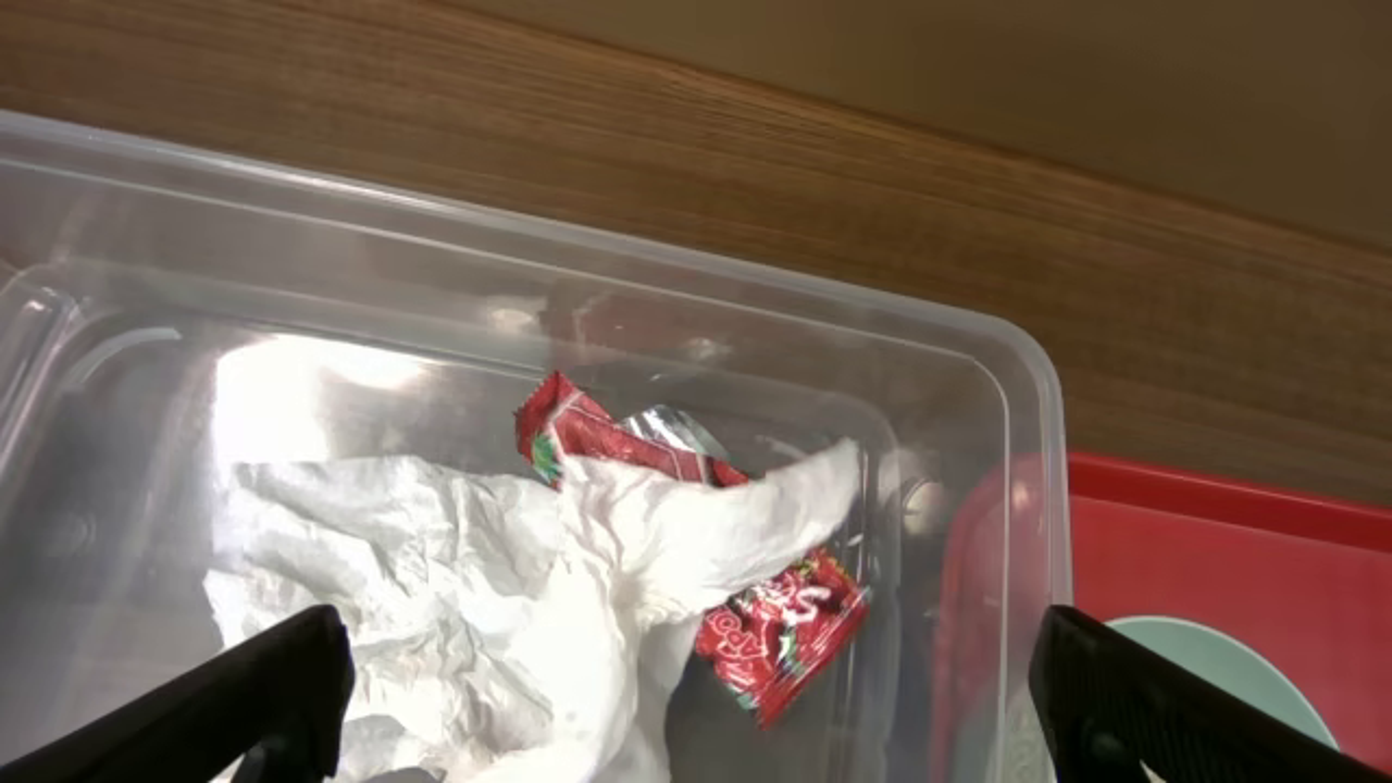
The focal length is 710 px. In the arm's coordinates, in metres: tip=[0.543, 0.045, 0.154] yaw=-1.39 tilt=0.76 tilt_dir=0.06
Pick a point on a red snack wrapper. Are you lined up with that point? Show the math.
Red snack wrapper: pixel (771, 638)
Spot straight below the gripper: (646, 624)
Error right in the image ≈ 0.042 m
Error up in the image ≈ -0.004 m
Image right, in the arm's axes = (cos(yaw), sin(yaw)) = (cos(-1.39), sin(-1.39)) = (0.180, -0.984)
Image up, in the arm's axes = (-sin(yaw), cos(yaw)) = (0.984, 0.180)
Move = error right × image right + error up × image up = 0.042 × (0.180, -0.984) + (-0.004) × (0.984, 0.180) = (0.004, -0.042) m
New position = tip + move = (0.543, 0.045) + (0.004, -0.042) = (0.547, 0.003) m
Length of the move = √(0.004² + (-0.042)²) = 0.042 m
Lined up (within 0.02 m)? 0.042 ≥ 0.02, so no
